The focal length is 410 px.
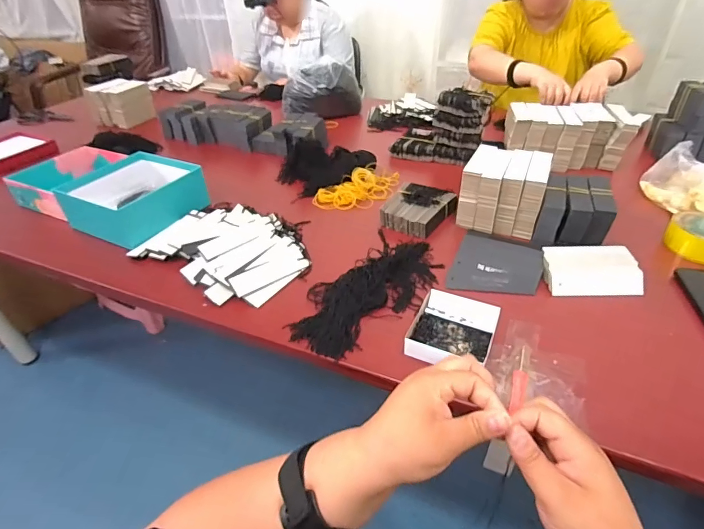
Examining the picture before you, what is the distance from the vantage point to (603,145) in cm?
90.5

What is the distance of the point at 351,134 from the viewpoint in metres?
1.215

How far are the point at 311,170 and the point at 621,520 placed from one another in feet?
2.585

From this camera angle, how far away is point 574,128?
86.5 centimetres

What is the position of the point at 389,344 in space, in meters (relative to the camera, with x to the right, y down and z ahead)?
(0.050, 0.106, 0.549)

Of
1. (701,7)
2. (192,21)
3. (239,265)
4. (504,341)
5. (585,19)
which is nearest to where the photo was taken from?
(504,341)

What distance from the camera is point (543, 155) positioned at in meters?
0.742

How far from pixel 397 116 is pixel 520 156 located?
0.549 m

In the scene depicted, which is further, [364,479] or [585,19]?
[585,19]

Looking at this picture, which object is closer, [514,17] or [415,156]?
[415,156]

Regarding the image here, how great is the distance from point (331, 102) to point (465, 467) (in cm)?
104.2

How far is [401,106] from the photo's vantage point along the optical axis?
1208 millimetres

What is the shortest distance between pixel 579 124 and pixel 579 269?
41.3 cm

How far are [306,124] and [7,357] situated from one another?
1268 mm

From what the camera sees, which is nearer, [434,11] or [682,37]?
[682,37]

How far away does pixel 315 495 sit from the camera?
0.326 meters

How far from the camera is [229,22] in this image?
2.077m

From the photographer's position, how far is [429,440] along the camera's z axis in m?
0.304

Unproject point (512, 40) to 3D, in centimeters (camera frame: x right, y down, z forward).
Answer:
(53.2, -74.3, 137.0)

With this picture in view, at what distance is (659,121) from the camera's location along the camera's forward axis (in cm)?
95.0

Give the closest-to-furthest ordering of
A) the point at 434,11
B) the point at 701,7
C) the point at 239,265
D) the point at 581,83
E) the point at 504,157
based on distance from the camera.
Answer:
the point at 239,265 → the point at 504,157 → the point at 581,83 → the point at 701,7 → the point at 434,11

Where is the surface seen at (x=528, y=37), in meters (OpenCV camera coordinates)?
(0.587, -0.751, 1.371)

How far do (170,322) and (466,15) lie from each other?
5.707 feet
